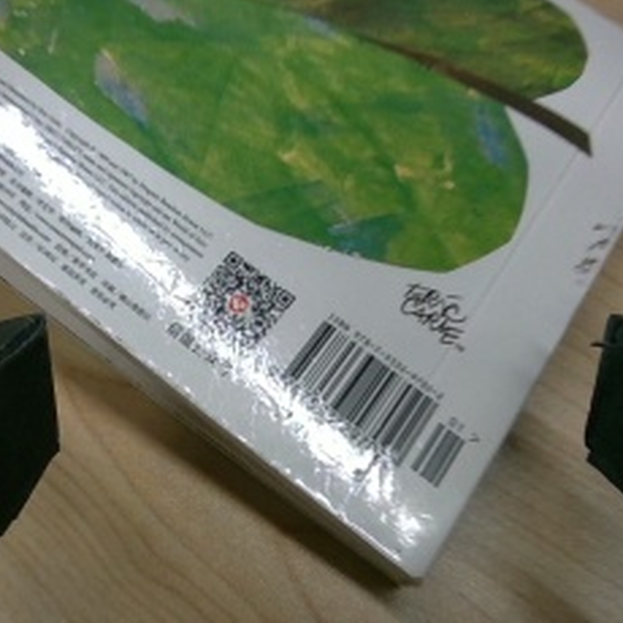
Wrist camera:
[request] Going to the QR code at <245, 304> after the barcode at <345, 380>, would the gripper head right or left?
[reply] left
[request] Cropping in from just one edge, from which edge, bottom or top, would the book at <296, 174> survive longer than the QR code at <245, 304>?
[reply] bottom
[request] To touch the barcode at <345, 380> and then the QR code at <245, 304>, should the gripper travel to the left or right?
[reply] left
[request] Taking the top-left corner as the origin, which would have the minimum y pixel coordinate, the barcode at <345, 380> or the book at <296, 174>?
[reply] the book
